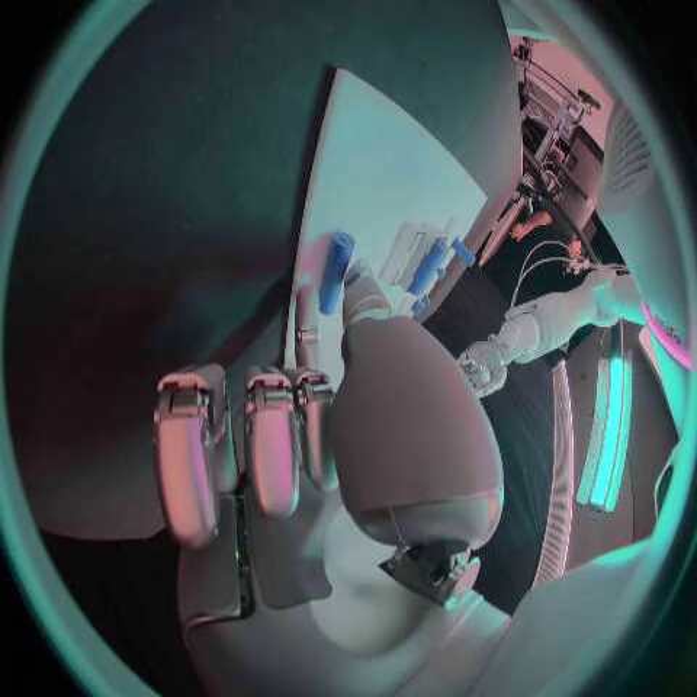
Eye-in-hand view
Point to a peg. If something is missing from the image, reply "not visible".
Answer:
column 336, row 270
What's the camera's distance to the spot at pixel column 238, row 371?
Answer:
~0.142 m
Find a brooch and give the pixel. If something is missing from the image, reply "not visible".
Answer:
not visible
How far into the scene is the spot at pixel column 180, row 257, counting from the camera?
Answer:
~0.063 m
